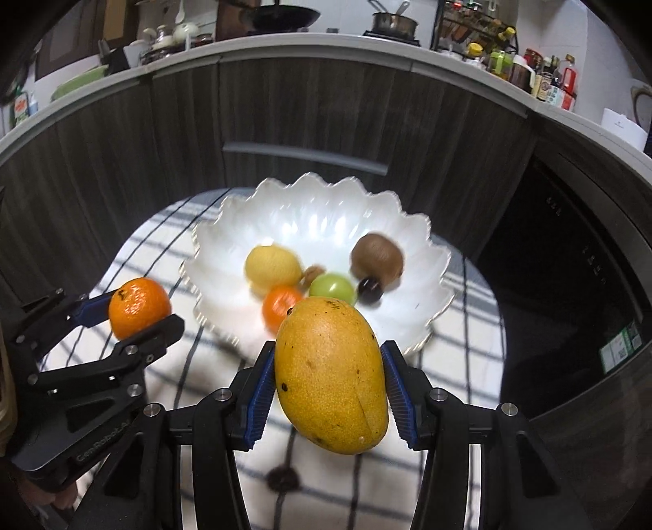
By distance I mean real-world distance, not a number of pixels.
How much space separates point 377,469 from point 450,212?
75.9cm

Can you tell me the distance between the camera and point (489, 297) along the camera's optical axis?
1.023ft

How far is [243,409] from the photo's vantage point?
0.223 feet

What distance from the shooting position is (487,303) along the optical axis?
303 millimetres

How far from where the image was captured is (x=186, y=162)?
32.02 inches

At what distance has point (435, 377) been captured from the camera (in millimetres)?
231

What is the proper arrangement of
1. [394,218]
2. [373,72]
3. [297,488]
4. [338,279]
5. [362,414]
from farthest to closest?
[373,72]
[394,218]
[338,279]
[297,488]
[362,414]

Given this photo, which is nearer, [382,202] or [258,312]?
[258,312]

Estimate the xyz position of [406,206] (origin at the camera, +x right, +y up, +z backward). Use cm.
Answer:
(24.9, 24.0, -75.9)

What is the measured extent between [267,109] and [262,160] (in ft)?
0.602

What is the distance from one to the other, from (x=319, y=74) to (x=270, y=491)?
0.824 metres

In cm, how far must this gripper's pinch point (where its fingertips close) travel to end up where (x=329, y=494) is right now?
14.0

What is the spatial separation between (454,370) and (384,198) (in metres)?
0.235

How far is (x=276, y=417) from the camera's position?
195 millimetres

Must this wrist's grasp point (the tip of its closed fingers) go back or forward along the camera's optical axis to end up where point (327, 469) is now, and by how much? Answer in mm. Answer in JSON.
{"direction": "forward", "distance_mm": 38}

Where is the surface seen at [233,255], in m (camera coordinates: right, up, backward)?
(-0.115, 0.030, -0.287)

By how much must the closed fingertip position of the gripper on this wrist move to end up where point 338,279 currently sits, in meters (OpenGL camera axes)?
(0.008, 0.038, -0.108)

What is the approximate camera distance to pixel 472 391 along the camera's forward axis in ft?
0.723

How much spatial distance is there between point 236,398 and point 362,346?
0.171 ft

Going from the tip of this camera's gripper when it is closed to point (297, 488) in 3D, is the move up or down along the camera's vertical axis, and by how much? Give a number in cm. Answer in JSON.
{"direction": "down", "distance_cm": 12.0}

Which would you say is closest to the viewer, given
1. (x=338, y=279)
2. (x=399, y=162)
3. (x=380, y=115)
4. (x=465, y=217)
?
(x=338, y=279)

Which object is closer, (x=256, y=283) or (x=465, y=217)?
(x=256, y=283)

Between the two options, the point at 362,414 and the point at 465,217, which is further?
the point at 465,217

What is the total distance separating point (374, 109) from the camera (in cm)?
56.5

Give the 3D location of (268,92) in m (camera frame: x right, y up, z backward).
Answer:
(-0.183, 0.562, -0.580)

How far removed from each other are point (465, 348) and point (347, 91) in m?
0.669

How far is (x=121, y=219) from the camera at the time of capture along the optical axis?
0.734 meters
